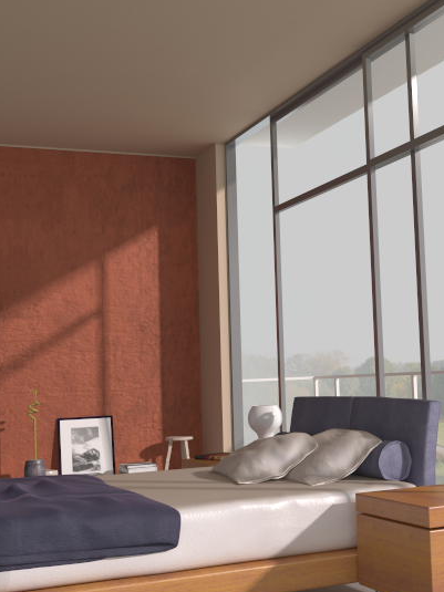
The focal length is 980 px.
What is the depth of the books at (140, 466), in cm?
819.9
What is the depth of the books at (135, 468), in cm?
819.1
